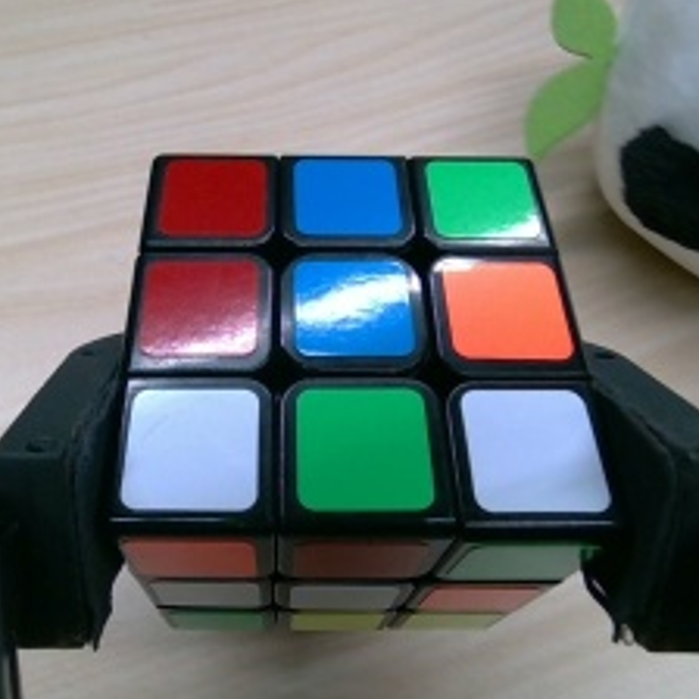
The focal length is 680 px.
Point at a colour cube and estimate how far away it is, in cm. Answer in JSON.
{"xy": [360, 482], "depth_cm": 7.1}
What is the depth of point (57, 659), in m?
0.147
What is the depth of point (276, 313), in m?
0.083
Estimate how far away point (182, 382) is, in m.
0.077
